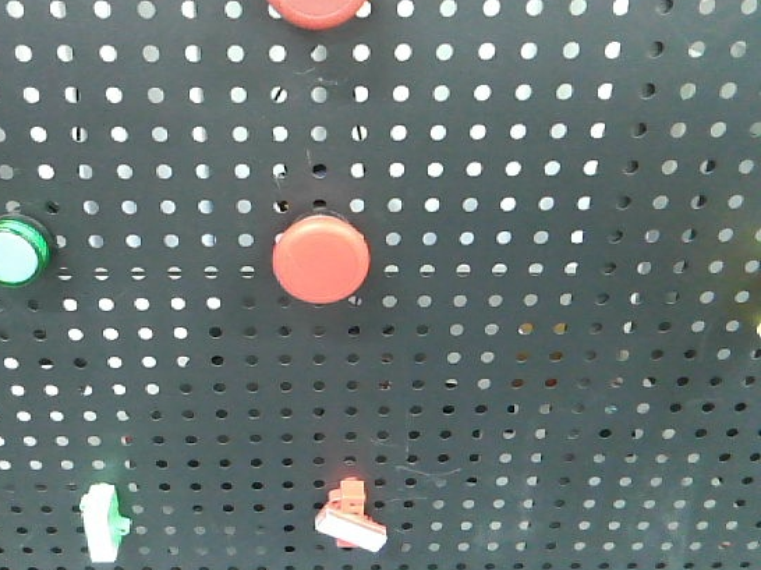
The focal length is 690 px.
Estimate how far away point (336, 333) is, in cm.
31.5
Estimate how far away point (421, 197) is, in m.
0.284
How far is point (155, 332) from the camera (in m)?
0.312
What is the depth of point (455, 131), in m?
0.272
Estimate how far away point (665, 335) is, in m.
0.321
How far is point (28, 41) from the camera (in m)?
0.257
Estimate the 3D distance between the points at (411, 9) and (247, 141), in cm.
8.1
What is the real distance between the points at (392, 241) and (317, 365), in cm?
7.2
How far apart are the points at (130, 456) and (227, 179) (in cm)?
15.9
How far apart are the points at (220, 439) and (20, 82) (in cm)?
18.9
